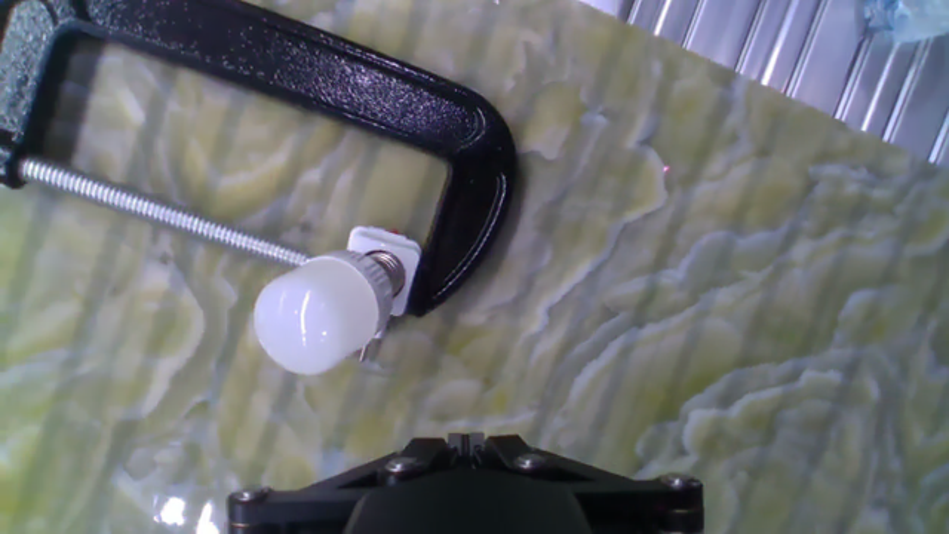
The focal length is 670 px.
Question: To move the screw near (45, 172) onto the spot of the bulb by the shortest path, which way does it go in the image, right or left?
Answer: Right

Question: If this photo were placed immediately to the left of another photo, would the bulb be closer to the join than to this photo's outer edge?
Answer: No

